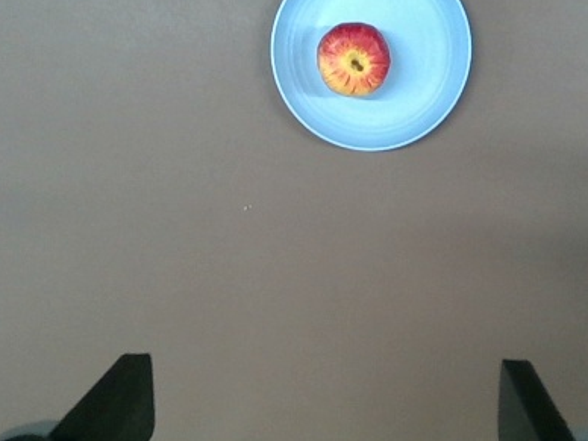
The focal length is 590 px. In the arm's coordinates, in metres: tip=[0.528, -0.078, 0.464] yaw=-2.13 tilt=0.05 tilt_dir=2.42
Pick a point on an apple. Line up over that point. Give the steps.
Apple: pixel (353, 50)
Spot straight below the gripper: (358, 170)
Offset right in the picture ≈ -0.001 m
Offset up in the picture ≈ 0.121 m
Picture right, in the arm's axes = (cos(yaw), sin(yaw)) = (cos(-2.13), sin(-2.13)) = (-0.531, -0.848)
Picture up, in the arm's axes = (-sin(yaw), cos(yaw)) = (0.848, -0.531)
Move = offset right · picture right + offset up · picture up = -0.001 · (-0.531, -0.848) + 0.121 · (0.848, -0.531) = (0.103, -0.063) m
Goal = tip + move = (0.528, -0.078) + (0.103, -0.063) = (0.631, -0.141) m
Length of the move = √(0.103² + (-0.063)²) = 0.121 m
Lined up to begin with (within 0.02 m)? 0.121 ≥ 0.02, so no
